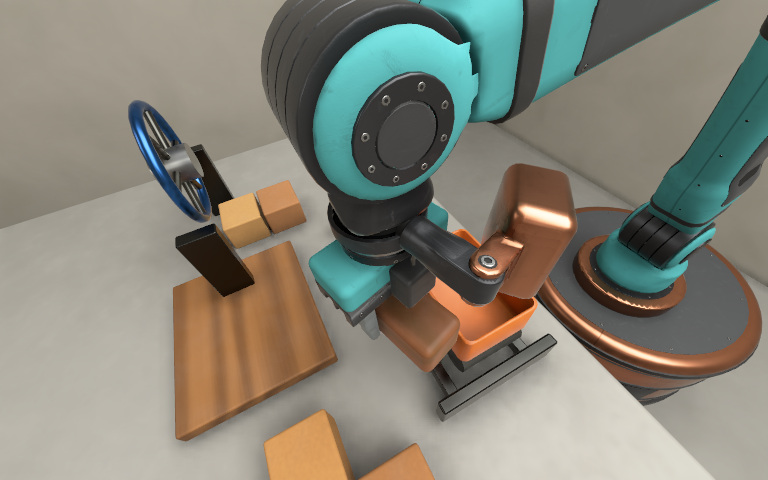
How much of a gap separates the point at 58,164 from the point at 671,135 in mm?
2888

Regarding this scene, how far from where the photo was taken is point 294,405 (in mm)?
409

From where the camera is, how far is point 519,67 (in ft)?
0.445

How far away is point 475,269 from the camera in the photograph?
0.486 ft

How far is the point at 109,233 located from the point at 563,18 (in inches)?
35.48

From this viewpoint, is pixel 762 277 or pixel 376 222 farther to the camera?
pixel 762 277

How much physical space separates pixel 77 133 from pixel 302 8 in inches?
74.76

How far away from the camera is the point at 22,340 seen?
51.1cm

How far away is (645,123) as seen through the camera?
143.6cm

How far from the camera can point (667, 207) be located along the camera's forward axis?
617 mm

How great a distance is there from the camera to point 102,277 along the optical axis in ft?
1.939

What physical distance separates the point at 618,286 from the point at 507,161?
4.562ft

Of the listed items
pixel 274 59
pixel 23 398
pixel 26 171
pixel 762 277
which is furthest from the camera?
pixel 26 171

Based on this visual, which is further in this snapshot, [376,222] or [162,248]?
[162,248]

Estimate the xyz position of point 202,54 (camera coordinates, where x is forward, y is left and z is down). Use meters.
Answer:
(1.378, 0.851, -0.870)

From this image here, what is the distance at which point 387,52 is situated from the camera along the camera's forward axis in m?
0.100

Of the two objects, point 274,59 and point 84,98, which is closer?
point 274,59

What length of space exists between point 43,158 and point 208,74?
33.15 inches

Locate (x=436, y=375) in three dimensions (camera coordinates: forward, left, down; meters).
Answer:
(0.402, -0.072, 0.186)

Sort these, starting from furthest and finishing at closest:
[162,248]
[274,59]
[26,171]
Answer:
[26,171] → [162,248] → [274,59]

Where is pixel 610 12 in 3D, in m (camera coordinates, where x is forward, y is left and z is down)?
(0.142, -0.109, -0.110)

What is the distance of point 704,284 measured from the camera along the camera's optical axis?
0.836 m

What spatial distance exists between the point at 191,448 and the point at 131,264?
1.361 ft
